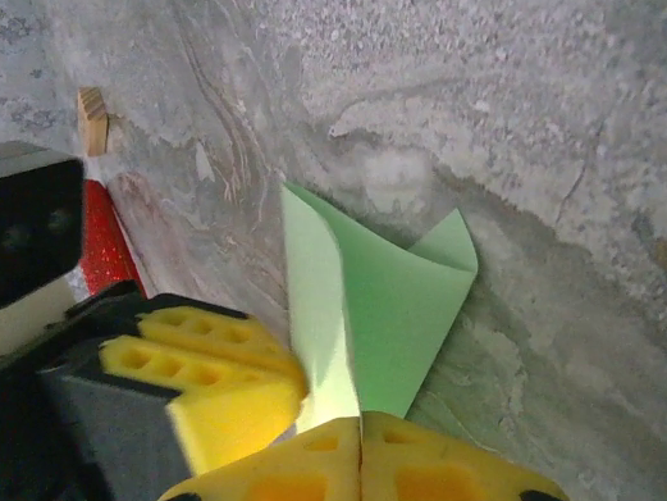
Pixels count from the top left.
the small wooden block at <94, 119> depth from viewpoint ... 38.4 centimetres
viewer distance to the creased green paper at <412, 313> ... 11.5 centimetres
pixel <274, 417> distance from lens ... 15.9 centimetres
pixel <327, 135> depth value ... 13.4 centimetres
